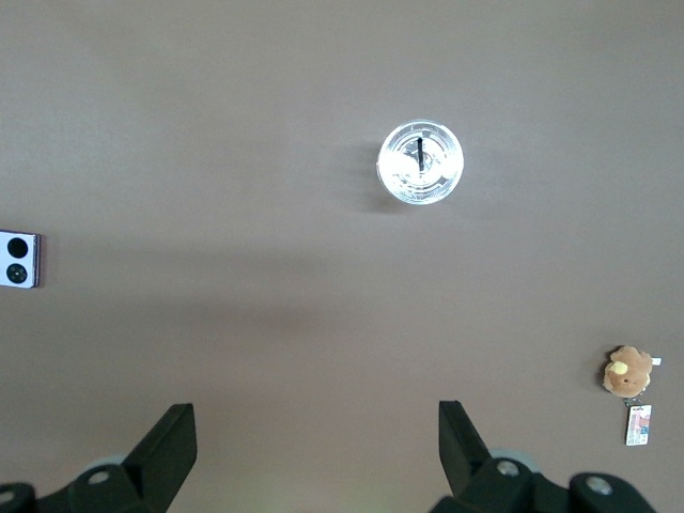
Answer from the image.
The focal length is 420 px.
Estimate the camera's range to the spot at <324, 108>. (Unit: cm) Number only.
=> 61
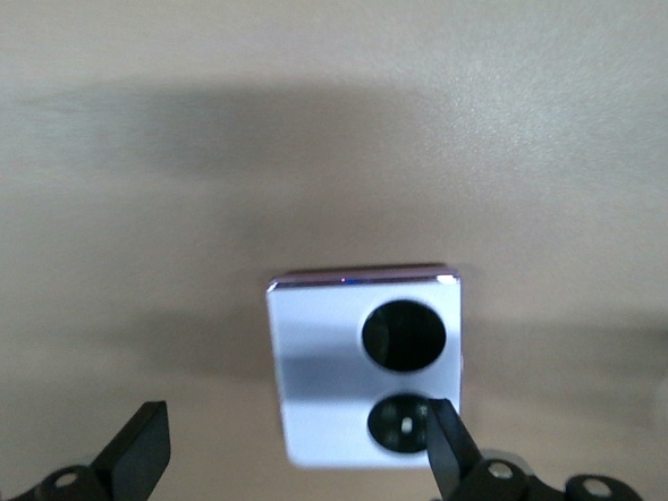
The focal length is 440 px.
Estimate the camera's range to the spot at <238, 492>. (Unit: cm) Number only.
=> 22
